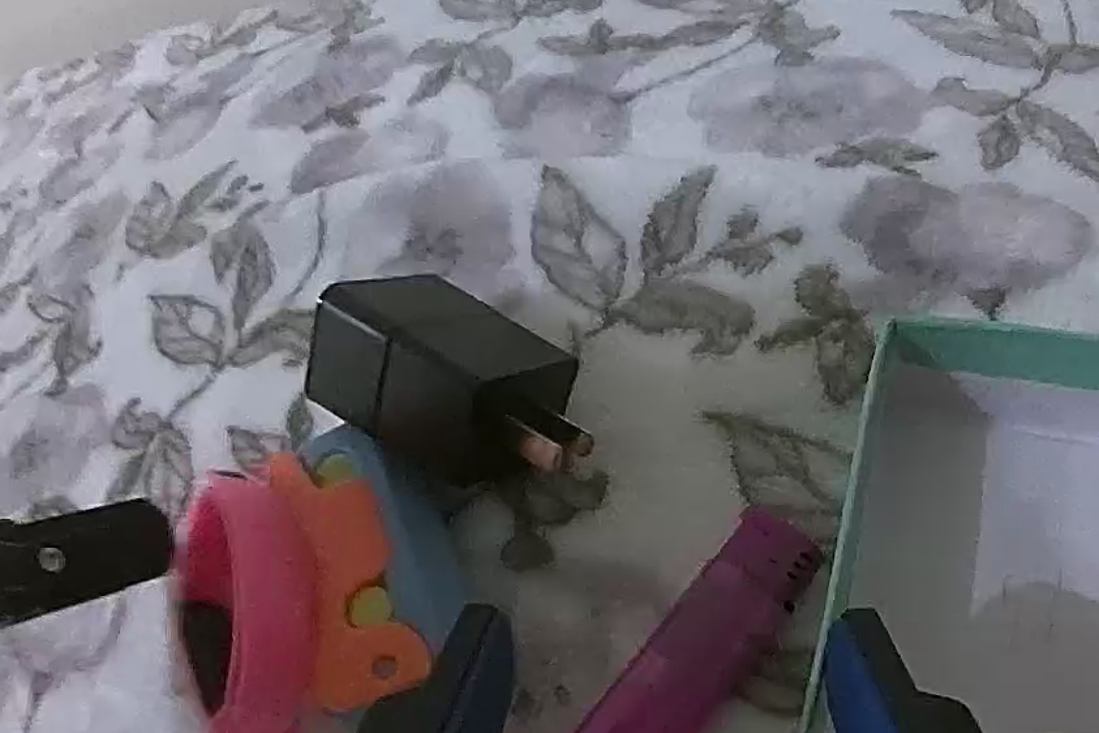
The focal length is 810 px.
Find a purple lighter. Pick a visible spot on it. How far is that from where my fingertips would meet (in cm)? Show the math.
Where the fingertips would meet: at (666, 634), depth ≈ 12.9 cm
Purple lighter: at (737, 603), depth ≈ 15.7 cm
Forward = object depth - fingertip depth = 15.7 - 12.9 = 2.8 cm
Right of the fingertips ≈ 1.4 cm
Down from the fingertips ≈ 0.1 cm
Distance = sqrt(forward^2 + right^2 + down^2) = sqrt(2.8^2 + 1.4^2 + 0.1^2) = 3.1 cm
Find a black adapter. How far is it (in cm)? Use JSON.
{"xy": [419, 361], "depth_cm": 16.2}
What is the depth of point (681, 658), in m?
0.15
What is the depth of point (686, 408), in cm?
19.5
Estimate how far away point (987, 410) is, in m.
0.17
